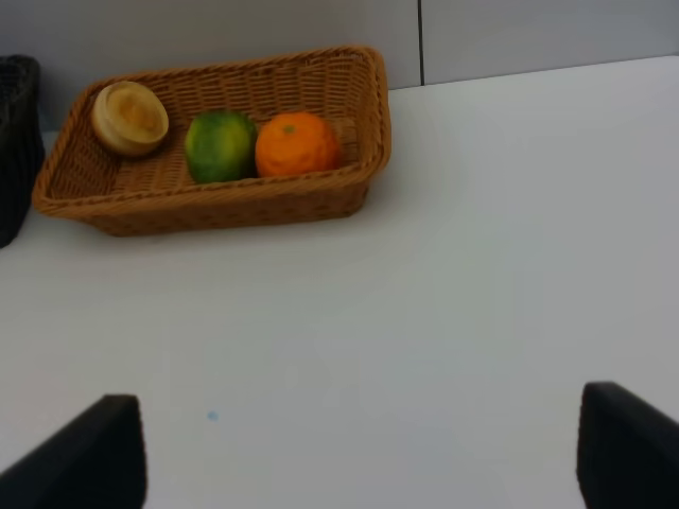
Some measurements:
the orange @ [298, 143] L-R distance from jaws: 4 centimeters to the left
